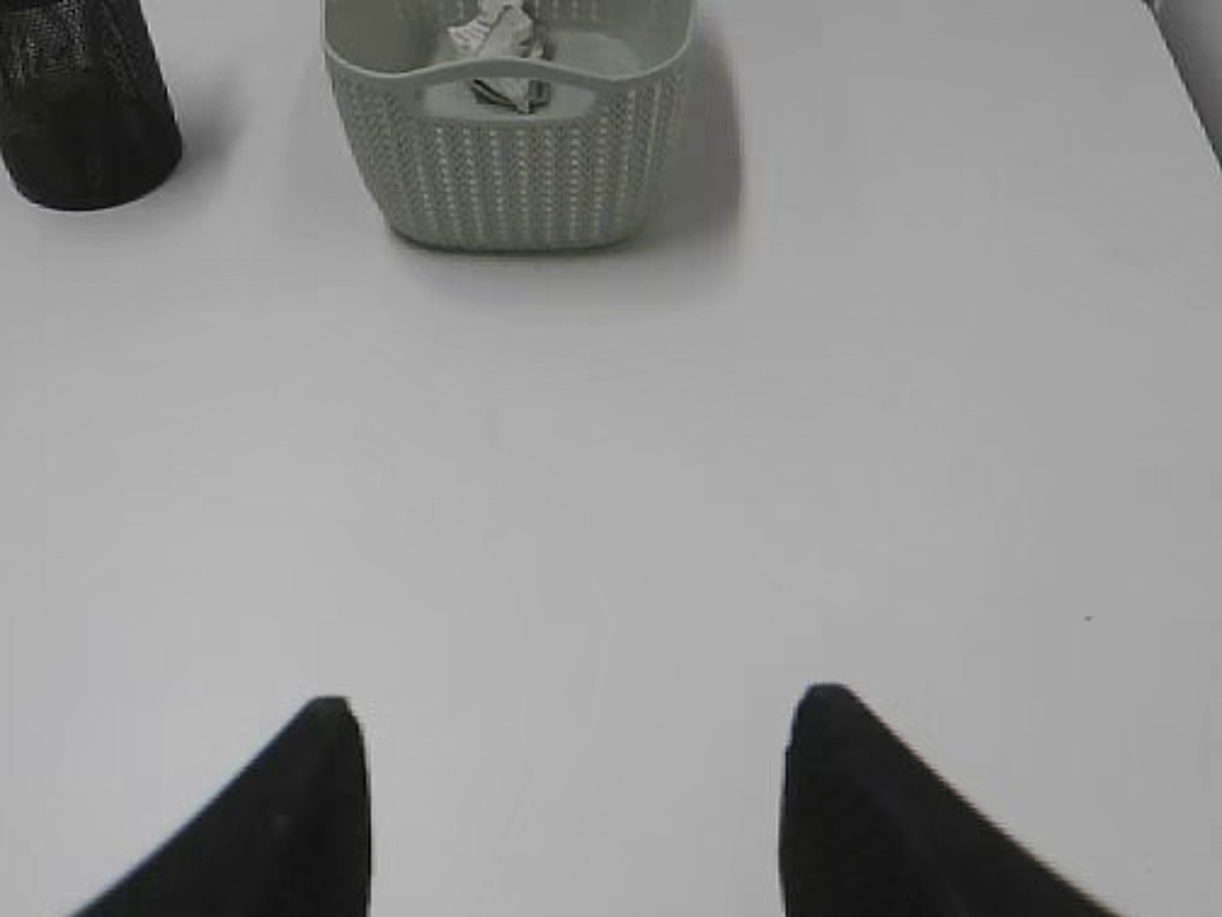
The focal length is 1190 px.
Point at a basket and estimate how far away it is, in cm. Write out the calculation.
Location: (469, 175)
Endpoints: (345, 126), (675, 126)
Span in pixels = 675 - 345 = 330 px
Real span ≈ 12.9 cm
Distance = focal length * real span / span in pixels = 1190 * 12.9 / 330 = 46.5 cm
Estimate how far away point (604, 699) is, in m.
0.382
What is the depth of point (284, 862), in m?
0.090
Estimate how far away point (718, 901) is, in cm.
34.3
